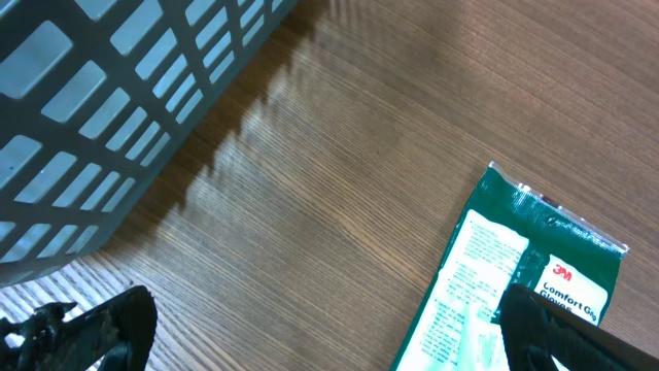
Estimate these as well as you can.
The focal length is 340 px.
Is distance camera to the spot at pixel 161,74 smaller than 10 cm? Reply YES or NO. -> NO.
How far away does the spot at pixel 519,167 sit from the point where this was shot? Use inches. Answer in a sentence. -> The spot at pixel 519,167 appears at a camera distance of 11.5 in.
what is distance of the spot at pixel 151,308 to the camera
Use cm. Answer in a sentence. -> From the viewpoint of this photo, the spot at pixel 151,308 is 8.9 cm away.
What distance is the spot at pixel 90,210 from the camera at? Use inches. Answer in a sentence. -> Seen from the camera, the spot at pixel 90,210 lies at a depth of 7.5 in.
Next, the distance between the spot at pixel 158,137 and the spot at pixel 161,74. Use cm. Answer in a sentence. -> The actual distance between the spot at pixel 158,137 and the spot at pixel 161,74 is close to 5.1 cm.
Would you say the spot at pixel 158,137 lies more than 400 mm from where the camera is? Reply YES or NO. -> NO.
